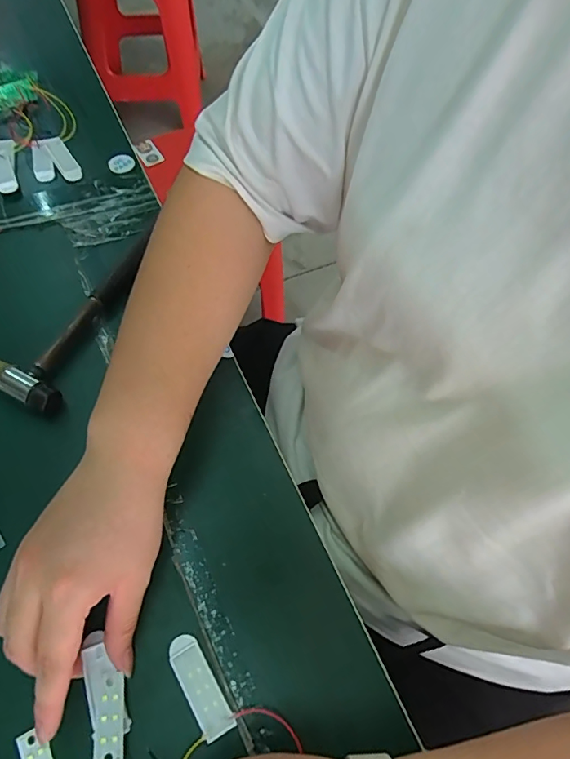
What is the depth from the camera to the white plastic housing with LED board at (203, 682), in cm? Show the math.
Opposite edges: (177, 637), (222, 736)
True span parallel to the image plane: about 6.8 cm
Span in the image = sqrt((222 - 177)^2 + (736 - 637)^2) = 109 px
Focal length: about 460 px
Distance = focal length * true span / span in the image = 460 * 6.8 / 109 = 28.7 cm
